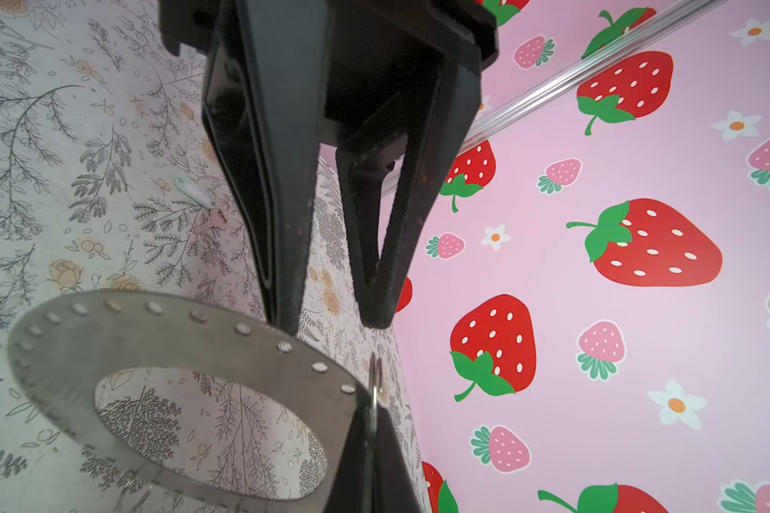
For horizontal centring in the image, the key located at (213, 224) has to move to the right.
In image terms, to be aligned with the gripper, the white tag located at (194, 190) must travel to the right.
